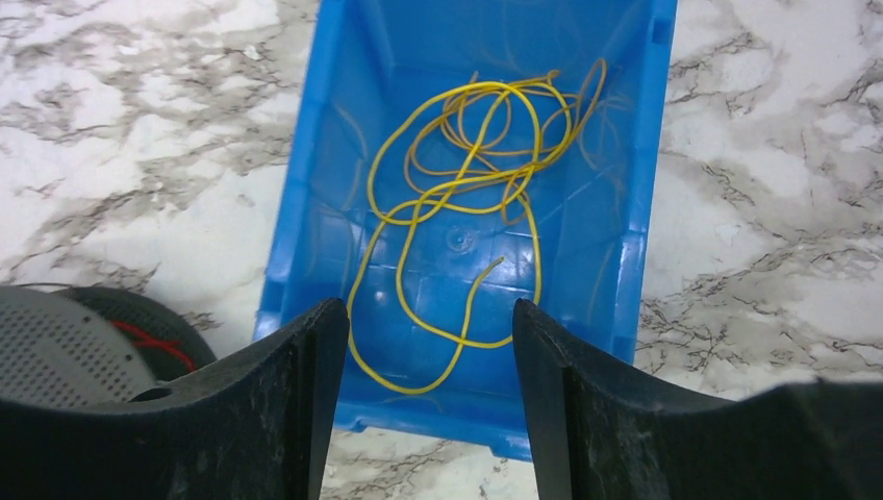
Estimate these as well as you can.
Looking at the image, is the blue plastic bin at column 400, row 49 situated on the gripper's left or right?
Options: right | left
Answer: left
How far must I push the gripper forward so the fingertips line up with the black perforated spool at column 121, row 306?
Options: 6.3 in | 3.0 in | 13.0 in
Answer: 3.0 in
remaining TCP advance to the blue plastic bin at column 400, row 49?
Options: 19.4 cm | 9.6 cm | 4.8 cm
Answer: 19.4 cm
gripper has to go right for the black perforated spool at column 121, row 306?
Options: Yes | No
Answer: No
